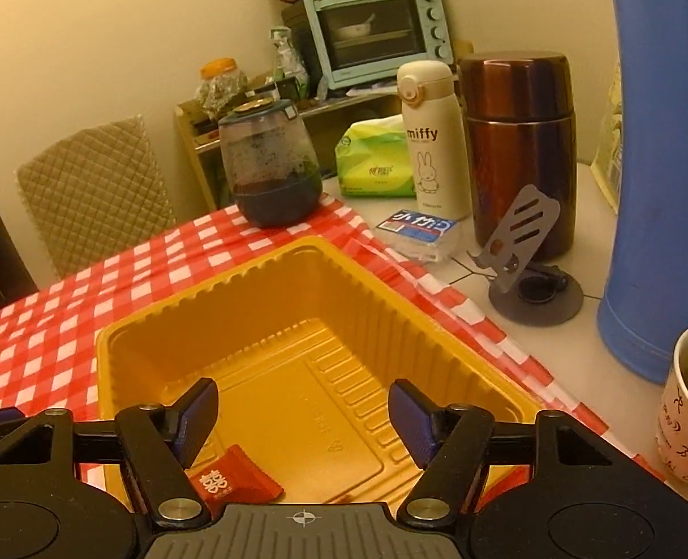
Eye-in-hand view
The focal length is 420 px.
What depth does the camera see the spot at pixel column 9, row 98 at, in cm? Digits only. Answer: 97.0
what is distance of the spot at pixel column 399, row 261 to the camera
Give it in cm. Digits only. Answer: 42.1
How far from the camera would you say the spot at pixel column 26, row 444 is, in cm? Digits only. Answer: 6.5
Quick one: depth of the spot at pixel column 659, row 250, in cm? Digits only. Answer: 21.3
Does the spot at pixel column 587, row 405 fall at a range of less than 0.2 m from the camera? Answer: no
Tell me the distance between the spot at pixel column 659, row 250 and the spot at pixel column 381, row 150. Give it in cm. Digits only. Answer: 41.3
